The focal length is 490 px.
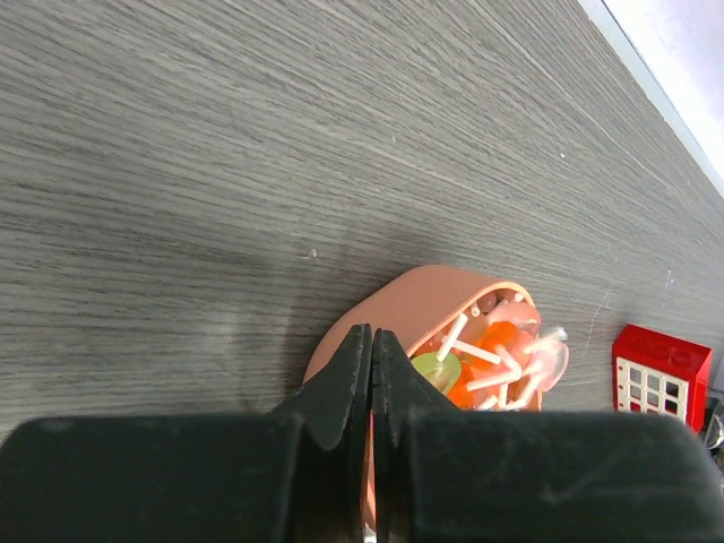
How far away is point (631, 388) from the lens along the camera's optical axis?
16.08 inches

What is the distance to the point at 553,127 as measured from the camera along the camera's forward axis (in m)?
0.259

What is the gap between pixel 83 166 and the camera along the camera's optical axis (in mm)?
121

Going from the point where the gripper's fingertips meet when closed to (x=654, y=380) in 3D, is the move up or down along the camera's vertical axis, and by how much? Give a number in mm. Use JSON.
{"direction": "down", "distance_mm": 69}

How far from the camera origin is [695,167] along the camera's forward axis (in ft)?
1.427

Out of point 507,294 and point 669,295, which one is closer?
point 507,294

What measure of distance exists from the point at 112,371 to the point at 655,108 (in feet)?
1.241

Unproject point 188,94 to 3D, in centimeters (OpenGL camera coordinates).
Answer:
(-4.7, 4.8, -13.3)

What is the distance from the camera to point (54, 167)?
117 millimetres

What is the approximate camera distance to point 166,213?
0.137 m

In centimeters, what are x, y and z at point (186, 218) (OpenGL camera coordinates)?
(-5.0, 1.5, -14.1)

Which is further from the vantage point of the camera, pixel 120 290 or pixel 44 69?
pixel 120 290

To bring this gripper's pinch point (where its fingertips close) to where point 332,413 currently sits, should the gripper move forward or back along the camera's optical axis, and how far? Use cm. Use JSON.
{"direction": "back", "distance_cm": 7.0}

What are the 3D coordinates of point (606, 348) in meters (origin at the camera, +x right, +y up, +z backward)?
(0.202, -0.064, -0.393)

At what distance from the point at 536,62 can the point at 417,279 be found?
13.0 cm

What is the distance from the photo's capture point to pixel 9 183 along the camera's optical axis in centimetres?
11.3

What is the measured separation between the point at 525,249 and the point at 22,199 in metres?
0.229

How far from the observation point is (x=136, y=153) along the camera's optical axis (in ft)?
0.421

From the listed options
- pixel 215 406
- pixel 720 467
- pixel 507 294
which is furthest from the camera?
pixel 720 467

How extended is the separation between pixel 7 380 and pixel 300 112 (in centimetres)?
10.9

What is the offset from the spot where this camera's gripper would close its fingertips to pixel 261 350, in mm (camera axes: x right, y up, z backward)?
(-37, -8, -20)

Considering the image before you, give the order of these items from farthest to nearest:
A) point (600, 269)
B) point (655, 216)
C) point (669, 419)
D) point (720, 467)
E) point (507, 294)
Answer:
1. point (720, 467)
2. point (655, 216)
3. point (600, 269)
4. point (507, 294)
5. point (669, 419)

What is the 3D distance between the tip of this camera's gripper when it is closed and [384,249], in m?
0.055

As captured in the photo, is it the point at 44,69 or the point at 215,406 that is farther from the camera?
the point at 215,406

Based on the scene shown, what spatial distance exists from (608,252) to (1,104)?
351mm

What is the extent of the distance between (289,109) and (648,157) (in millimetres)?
312

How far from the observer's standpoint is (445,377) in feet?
0.537
